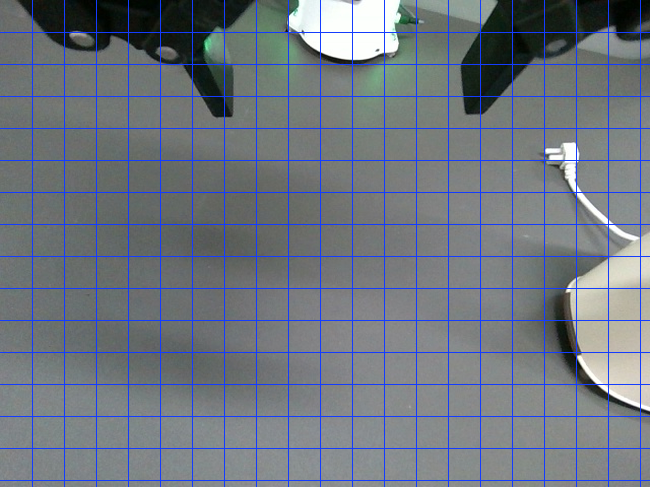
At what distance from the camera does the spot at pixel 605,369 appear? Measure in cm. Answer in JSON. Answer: {"estimate_cm": 35.2}
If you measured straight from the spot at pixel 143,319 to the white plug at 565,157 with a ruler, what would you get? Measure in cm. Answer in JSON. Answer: {"estimate_cm": 56.5}
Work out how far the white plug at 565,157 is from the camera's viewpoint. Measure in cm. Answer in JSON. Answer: {"estimate_cm": 54.3}
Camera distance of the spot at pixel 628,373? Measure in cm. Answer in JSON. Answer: {"estimate_cm": 33.6}
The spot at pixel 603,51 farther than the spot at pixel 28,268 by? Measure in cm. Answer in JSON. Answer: {"estimate_cm": 41.3}
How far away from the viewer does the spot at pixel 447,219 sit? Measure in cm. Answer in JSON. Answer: {"estimate_cm": 47.0}
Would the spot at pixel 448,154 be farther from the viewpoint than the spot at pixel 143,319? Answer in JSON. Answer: {"estimate": true}
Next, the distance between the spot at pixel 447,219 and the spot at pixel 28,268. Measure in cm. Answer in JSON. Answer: {"estimate_cm": 43.9}
